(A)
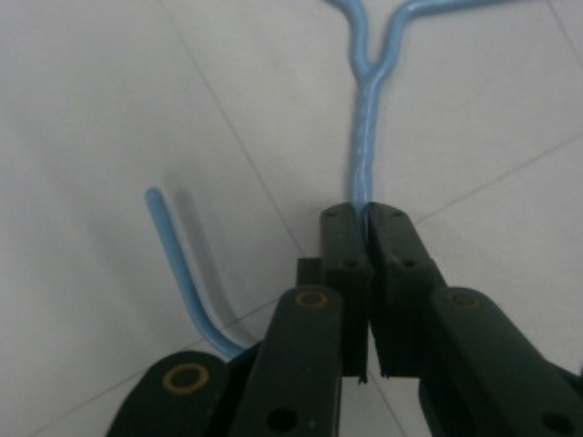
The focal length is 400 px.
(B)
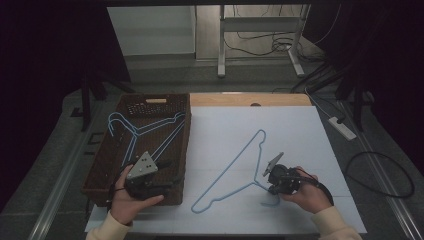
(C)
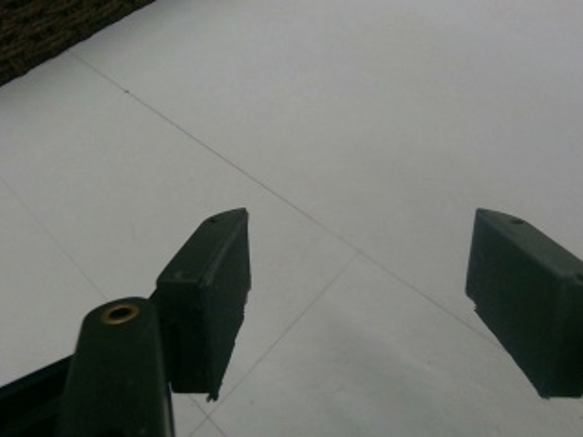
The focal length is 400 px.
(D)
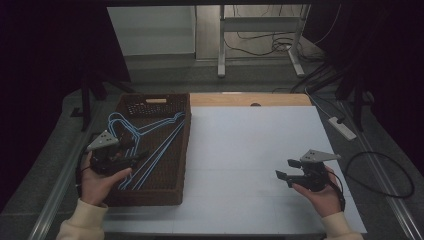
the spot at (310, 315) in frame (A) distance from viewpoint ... 0.064 meters
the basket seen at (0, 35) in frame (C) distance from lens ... 0.285 meters
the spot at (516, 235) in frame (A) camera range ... 0.106 meters
